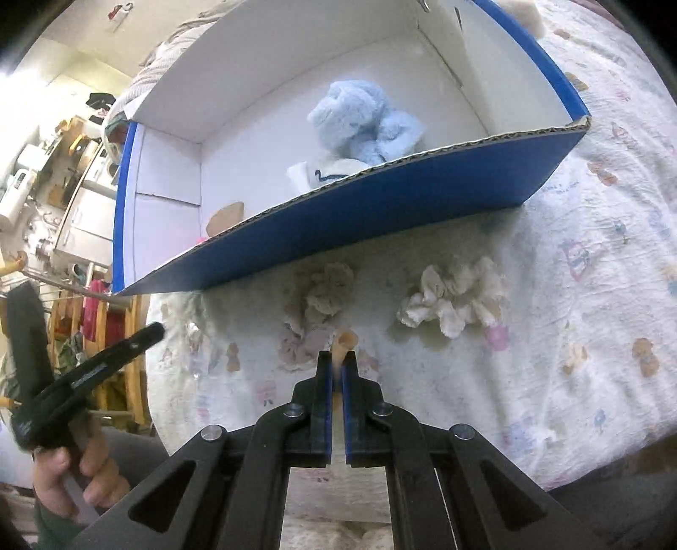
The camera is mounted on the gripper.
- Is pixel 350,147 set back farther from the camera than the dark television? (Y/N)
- I don't see the dark television anywhere in the frame.
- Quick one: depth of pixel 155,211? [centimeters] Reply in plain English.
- Approximately 23.0 centimetres.
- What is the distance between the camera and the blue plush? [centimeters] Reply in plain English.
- Depth: 13.5 centimetres.
